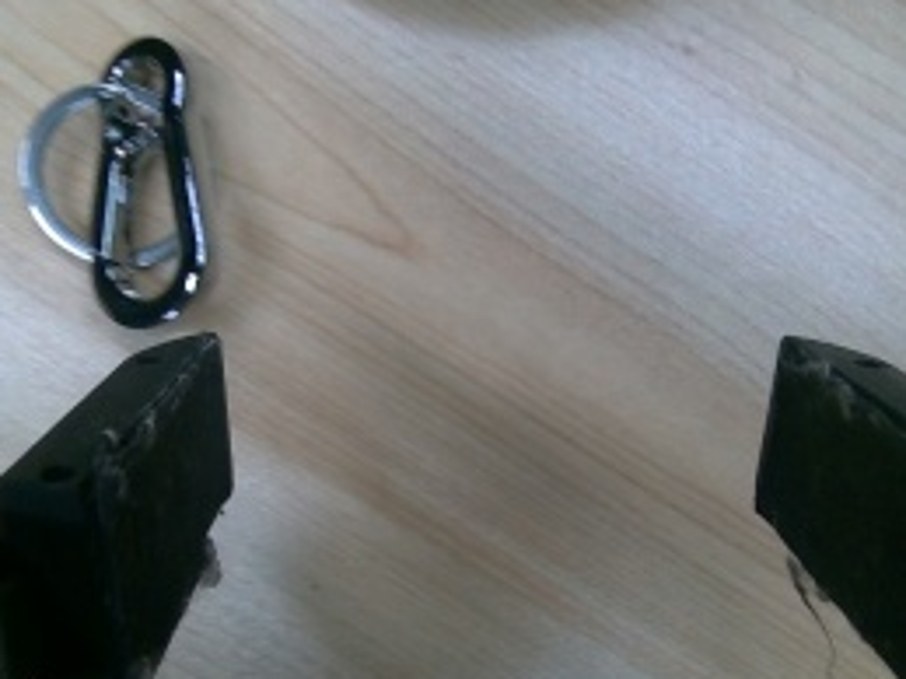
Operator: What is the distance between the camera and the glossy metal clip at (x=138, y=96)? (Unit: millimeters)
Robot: 124 mm
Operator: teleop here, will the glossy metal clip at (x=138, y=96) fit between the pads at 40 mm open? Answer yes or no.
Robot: Yes
